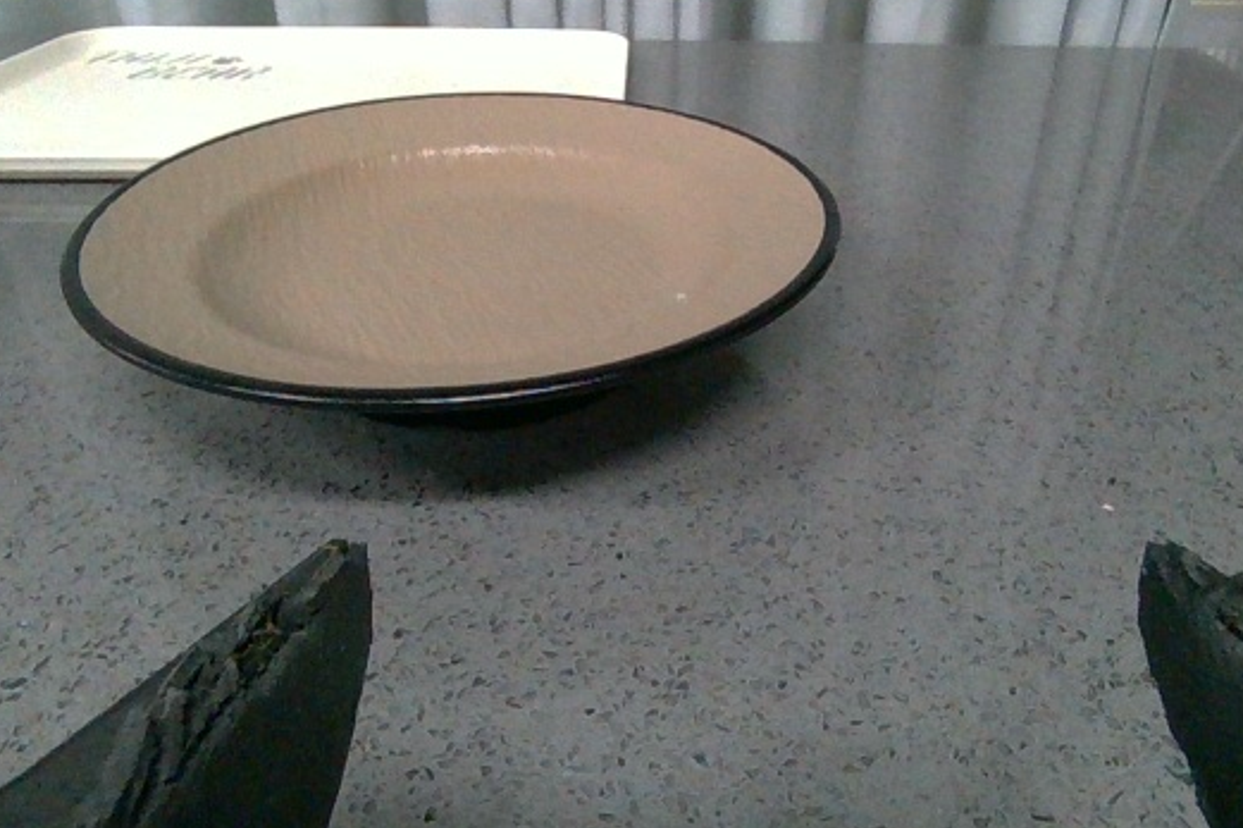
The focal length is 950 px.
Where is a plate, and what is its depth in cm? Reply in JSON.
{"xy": [423, 256], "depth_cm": 32.6}
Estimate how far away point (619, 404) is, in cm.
28.3
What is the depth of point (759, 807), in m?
0.171
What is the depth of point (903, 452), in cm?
26.6
